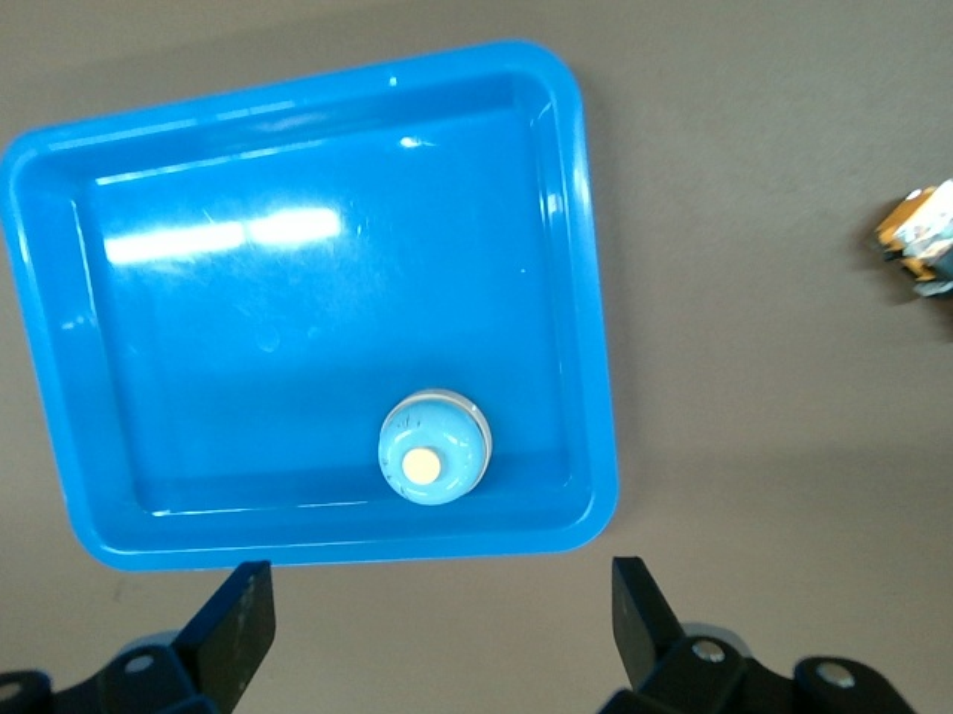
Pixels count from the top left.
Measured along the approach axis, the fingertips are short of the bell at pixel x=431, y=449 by 13.8 cm.
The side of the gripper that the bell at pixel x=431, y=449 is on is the left.
